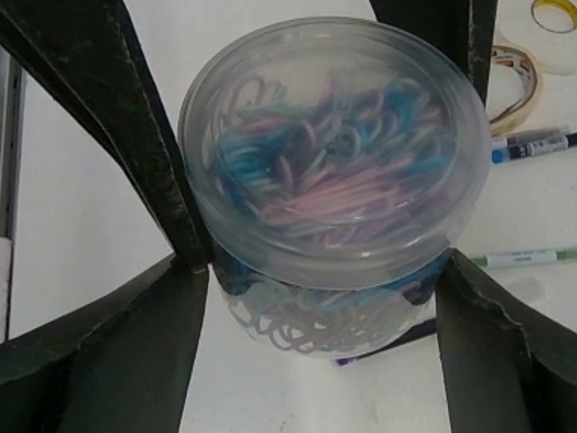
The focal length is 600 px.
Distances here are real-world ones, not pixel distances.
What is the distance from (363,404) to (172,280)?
0.26m

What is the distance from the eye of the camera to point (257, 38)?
12.8 cm

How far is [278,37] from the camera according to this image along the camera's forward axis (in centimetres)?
12.8

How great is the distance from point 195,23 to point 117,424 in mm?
424

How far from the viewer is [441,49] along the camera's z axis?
0.13 metres

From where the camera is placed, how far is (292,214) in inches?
4.32

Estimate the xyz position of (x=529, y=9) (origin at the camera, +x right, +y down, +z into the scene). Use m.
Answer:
(0.199, -0.171, 0.470)

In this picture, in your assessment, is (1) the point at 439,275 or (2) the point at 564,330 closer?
(2) the point at 564,330

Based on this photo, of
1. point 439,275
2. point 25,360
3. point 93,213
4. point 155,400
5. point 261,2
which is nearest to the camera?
point 25,360

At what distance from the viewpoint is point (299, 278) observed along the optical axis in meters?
0.11

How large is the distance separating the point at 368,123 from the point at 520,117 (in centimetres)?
34.4

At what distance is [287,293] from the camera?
0.12 metres

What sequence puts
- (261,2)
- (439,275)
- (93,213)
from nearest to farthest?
(439,275) → (93,213) → (261,2)

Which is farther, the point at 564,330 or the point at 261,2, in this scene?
the point at 261,2

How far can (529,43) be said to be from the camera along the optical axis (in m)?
0.46

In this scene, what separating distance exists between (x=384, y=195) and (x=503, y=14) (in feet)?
1.40

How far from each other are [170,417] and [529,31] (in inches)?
17.49

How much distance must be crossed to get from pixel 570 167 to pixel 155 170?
38.6 cm

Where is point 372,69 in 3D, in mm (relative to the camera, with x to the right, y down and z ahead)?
(18, -32, 126)

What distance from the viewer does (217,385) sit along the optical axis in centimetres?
36.1

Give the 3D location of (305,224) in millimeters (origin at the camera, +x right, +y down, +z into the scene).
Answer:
(3, 1, 108)

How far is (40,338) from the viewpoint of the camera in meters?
0.09

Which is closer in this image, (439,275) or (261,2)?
(439,275)
